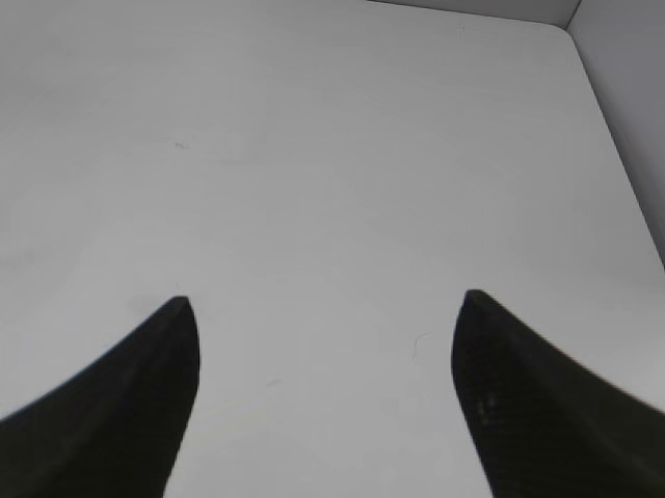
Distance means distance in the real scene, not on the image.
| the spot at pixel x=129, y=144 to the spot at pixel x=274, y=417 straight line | 26.3 cm |
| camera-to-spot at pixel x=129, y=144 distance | 43.4 cm |
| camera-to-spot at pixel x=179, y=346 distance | 10.3 cm |
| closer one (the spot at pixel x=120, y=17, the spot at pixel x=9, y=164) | The spot at pixel x=9, y=164 |
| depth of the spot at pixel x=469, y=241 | 40.3 cm |
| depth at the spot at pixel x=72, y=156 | 42.1 cm |
